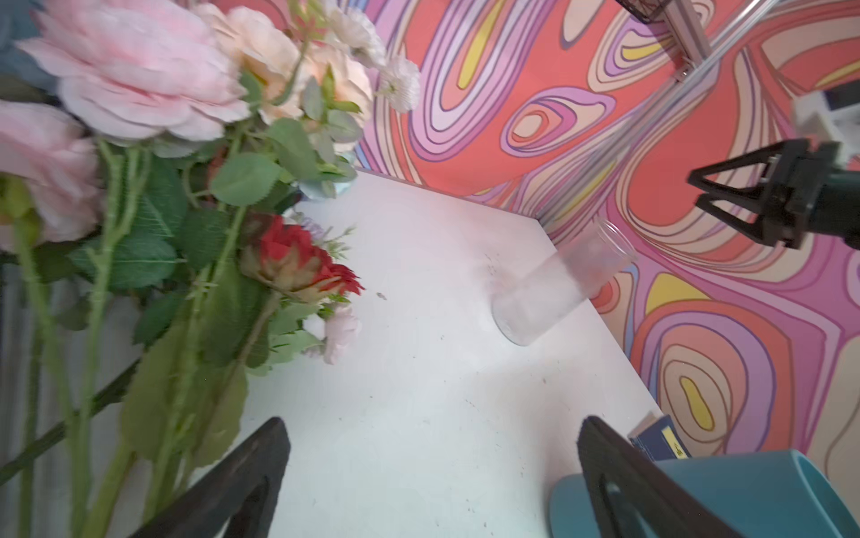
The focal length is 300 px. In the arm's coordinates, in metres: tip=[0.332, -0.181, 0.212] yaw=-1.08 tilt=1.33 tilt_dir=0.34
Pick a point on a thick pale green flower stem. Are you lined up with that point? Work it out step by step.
Thick pale green flower stem: at (114, 227)
Spot straight below the gripper: (277, 534)
Offset right in the picture ≈ -0.144 m
Offset up in the picture ≈ 0.094 m
Picture right, in the arm's axes = (cos(yaw), sin(yaw)) = (cos(-1.08), sin(-1.08)) = (0.471, -0.882)
Picture up, in the arm's axes = (-sin(yaw), cos(yaw)) = (0.882, 0.471)
Move = offset right × picture right + offset up × picture up = -0.144 × (0.471, -0.882) + 0.094 × (0.882, 0.471) = (0.015, 0.171) m
Target = tip + move = (0.332, -0.181) + (0.015, 0.171) = (0.347, -0.010) m
Length of the move = √(0.015² + 0.171²) = 0.172 m
Lined up (within 0.02 m)? 0.172 ≥ 0.02, so no
